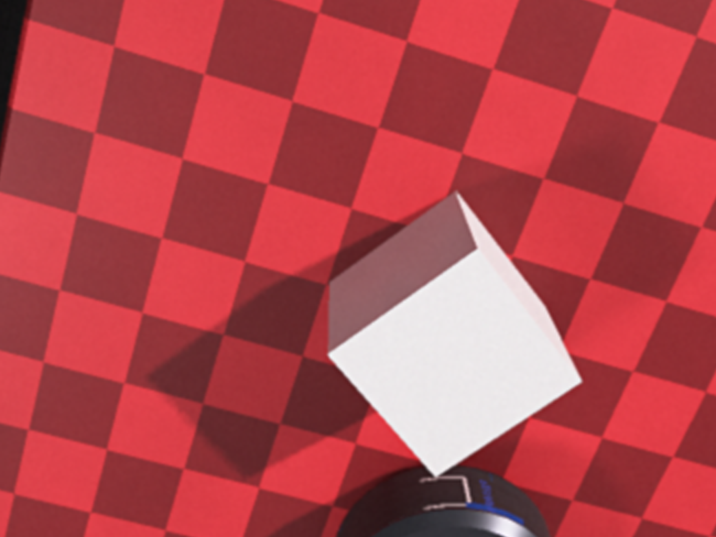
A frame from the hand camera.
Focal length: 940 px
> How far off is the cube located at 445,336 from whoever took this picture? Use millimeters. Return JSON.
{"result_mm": 274}
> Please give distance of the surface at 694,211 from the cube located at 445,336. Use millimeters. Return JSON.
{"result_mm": 107}
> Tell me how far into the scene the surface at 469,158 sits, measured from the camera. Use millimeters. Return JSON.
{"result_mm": 310}
